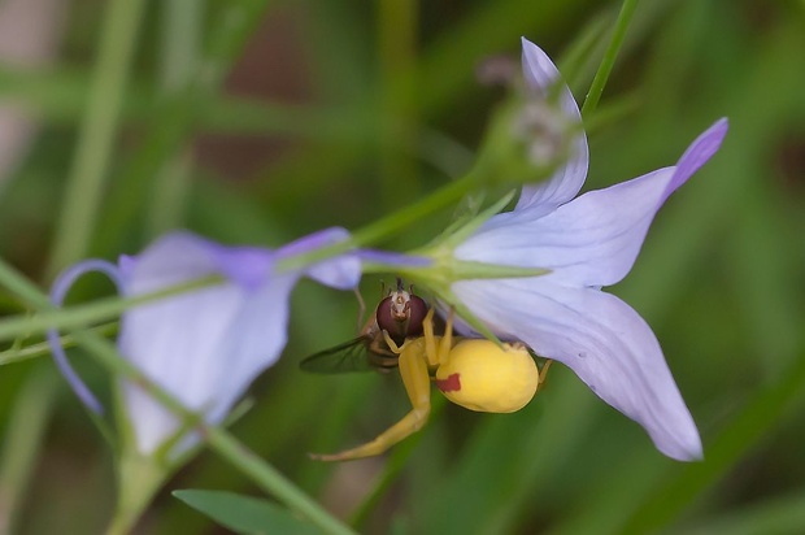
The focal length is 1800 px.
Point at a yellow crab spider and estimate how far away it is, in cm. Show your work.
Position in the image: (456, 379)
Endpoints: (310, 455), (549, 361)
Size in pixels = sqrt((549 - 310)^2 + (455 - 361)^2) = 257 px
True size: about 1.9 cm
Distance = focal length * true size / size in pixels = 1800 * 1.9 / 257 = 13.3 cm
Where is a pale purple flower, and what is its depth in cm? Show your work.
Position in the image: (581, 274)
Endpoints: (526, 40), (666, 453)
Size in pixels = sqrt((666 - 526)^2 + (453 - 40)^2) = 436 px
True size: about 3.1 cm
Distance = focal length * true size / size in pixels = 1800 * 3.1 / 436 = 12.8 cm
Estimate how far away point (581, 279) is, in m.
0.131
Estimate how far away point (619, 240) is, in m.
0.130
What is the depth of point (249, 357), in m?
0.113
